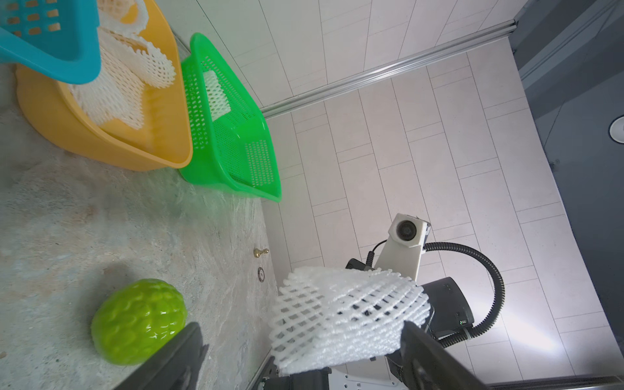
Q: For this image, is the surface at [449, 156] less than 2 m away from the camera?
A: Yep
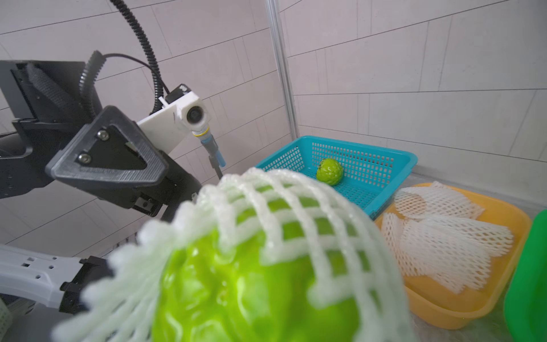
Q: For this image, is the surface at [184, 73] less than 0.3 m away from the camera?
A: Nope
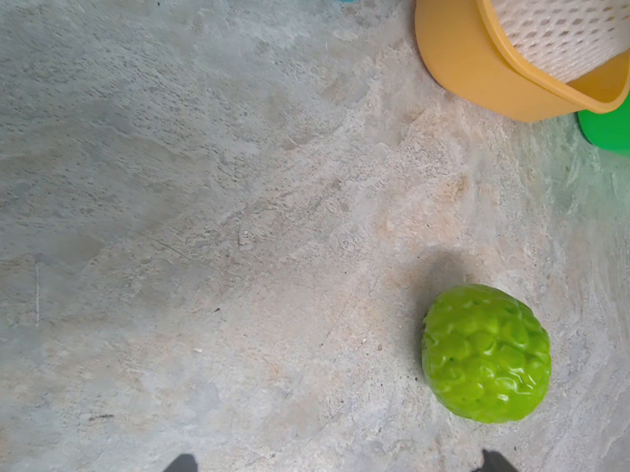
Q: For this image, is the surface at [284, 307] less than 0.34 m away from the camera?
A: Yep
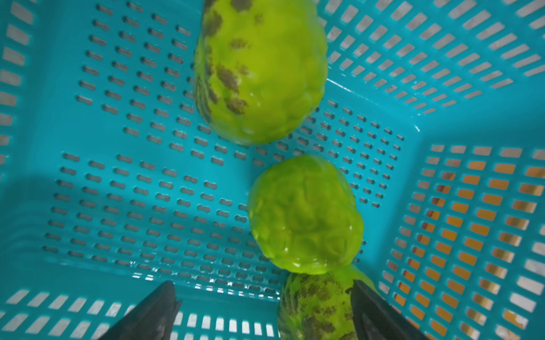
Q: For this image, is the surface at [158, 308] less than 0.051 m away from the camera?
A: Nope
